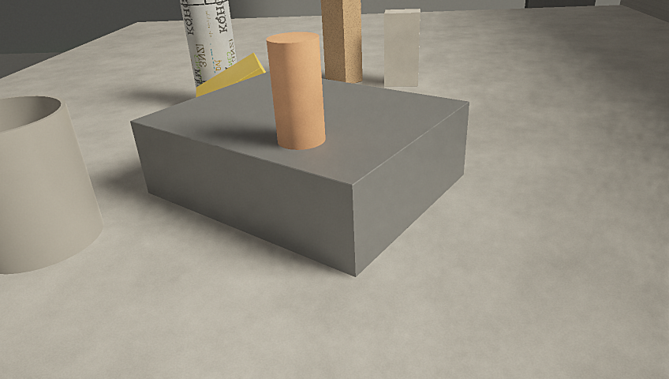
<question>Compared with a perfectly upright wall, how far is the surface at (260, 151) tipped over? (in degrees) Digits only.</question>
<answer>90</answer>
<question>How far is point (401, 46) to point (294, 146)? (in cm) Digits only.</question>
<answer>35.8</answer>
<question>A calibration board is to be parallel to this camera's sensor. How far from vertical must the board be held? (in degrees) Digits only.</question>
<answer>28</answer>
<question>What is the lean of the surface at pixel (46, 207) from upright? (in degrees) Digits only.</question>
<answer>0</answer>
